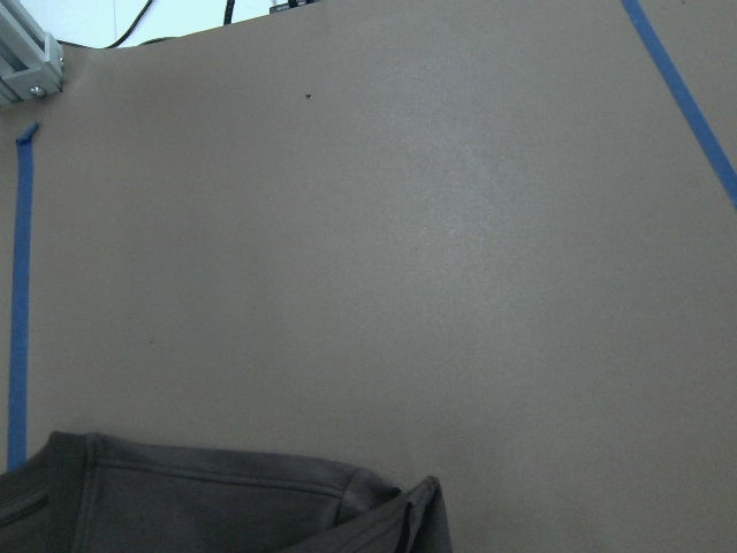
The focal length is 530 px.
Can you tell me whether pixel (121, 196) or pixel (481, 513) is closer to the camera?
pixel (481, 513)

Distance between pixel (121, 196) and pixel (400, 180) please
Answer in inches.
6.7 inches

Is pixel (536, 73) or pixel (370, 513) the nearer one?
pixel (370, 513)

Is pixel (720, 384) further away from the camera than pixel (400, 180)?
no

In this picture, how far from the camera is pixel (712, 173)? Answer in inches.
11.6 inches

